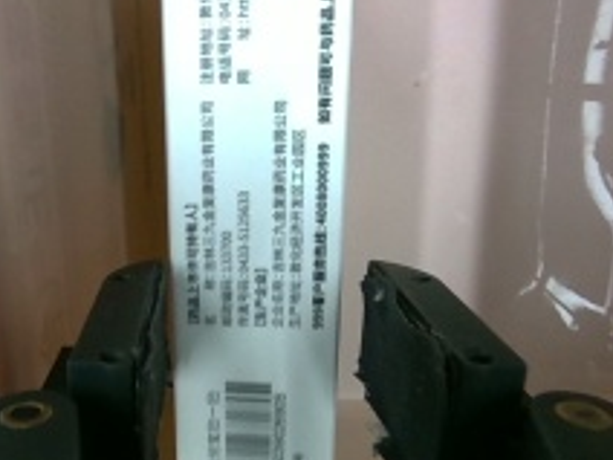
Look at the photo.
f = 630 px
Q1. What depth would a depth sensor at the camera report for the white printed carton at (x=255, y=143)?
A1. 100 millimetres or so.

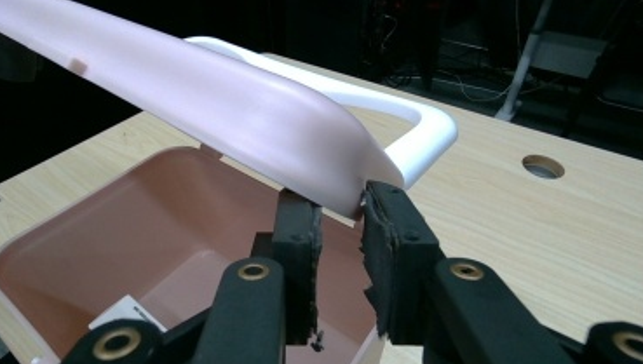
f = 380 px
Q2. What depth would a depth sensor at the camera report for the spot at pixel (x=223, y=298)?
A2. 61 millimetres or so.

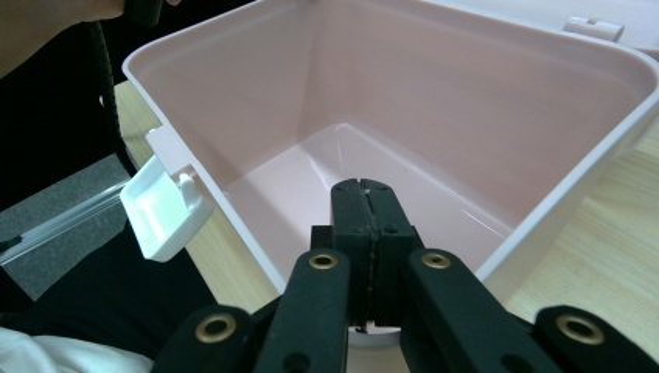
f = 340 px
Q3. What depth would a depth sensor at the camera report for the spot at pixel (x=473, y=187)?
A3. 231 millimetres or so.

